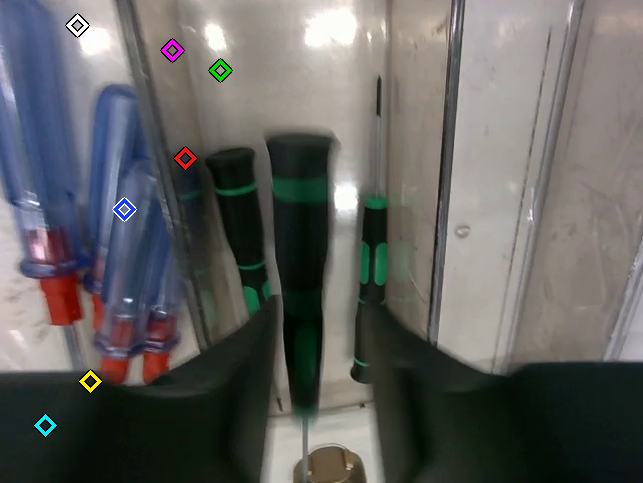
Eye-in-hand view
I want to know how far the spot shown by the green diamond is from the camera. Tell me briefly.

Approximately 148 mm.

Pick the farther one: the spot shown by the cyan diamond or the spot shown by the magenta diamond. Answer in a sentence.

It's the spot shown by the magenta diamond.

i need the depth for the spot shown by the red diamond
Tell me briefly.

Somewhere near 145 mm.

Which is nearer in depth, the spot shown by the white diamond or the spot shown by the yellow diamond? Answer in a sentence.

It looks like the spot shown by the yellow diamond is nearer.

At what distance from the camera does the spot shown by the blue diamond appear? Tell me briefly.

137 mm, roughly.

